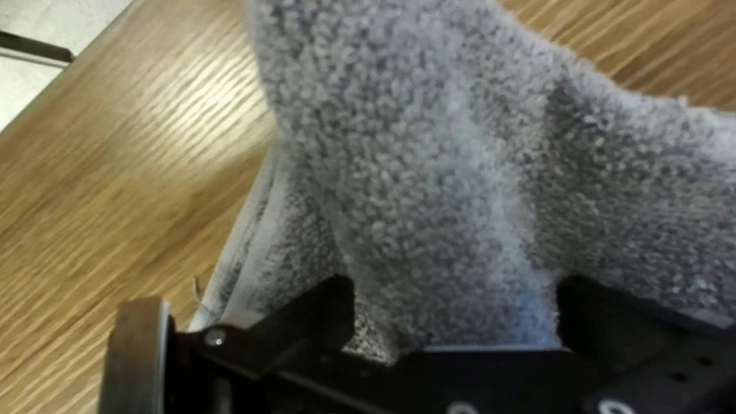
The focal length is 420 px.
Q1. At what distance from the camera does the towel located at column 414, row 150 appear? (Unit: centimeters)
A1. About 11.3 centimeters.

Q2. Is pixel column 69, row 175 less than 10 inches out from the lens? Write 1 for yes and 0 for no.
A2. 1

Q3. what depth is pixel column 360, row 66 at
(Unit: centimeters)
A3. About 11.0 centimeters.

